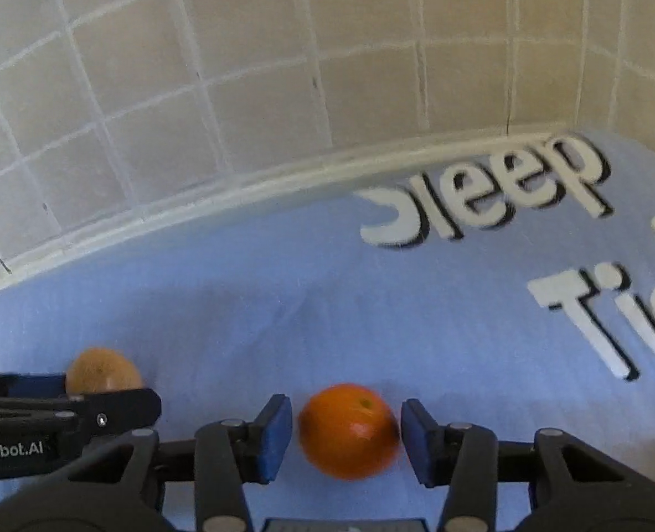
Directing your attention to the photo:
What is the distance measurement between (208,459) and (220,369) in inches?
5.31

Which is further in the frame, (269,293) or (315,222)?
(315,222)

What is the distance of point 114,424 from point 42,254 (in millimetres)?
232

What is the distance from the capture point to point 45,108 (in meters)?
0.227

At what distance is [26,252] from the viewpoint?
0.291 m

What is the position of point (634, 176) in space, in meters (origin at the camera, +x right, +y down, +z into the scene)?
(0.198, -0.064, 0.211)

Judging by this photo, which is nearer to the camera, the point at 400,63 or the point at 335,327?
the point at 335,327

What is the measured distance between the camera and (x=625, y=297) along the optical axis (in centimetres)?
18.9

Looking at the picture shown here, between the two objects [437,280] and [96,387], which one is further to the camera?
[437,280]

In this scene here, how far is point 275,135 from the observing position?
0.280 meters

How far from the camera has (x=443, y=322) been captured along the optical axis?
204mm

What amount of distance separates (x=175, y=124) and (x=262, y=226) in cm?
9.5

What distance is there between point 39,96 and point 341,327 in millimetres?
259

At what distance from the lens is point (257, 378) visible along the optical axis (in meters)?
0.196

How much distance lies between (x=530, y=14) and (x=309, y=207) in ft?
0.728

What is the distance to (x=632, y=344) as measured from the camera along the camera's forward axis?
0.171 m

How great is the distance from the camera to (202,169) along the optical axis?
28.6 cm

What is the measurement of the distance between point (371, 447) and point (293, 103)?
0.225m

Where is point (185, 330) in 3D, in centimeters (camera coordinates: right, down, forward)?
(-8.1, 3.6, 22.6)

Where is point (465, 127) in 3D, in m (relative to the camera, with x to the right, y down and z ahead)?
(0.105, -0.109, 0.295)

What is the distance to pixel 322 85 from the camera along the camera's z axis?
0.262 m
